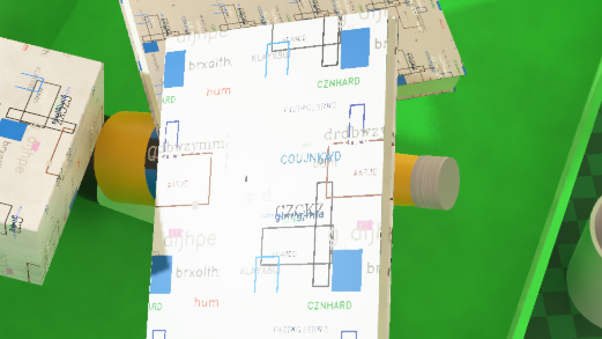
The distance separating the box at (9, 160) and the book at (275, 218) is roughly 0.155 m.
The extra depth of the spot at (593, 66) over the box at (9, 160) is 0.260 m.
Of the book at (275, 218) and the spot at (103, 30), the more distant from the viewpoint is the spot at (103, 30).
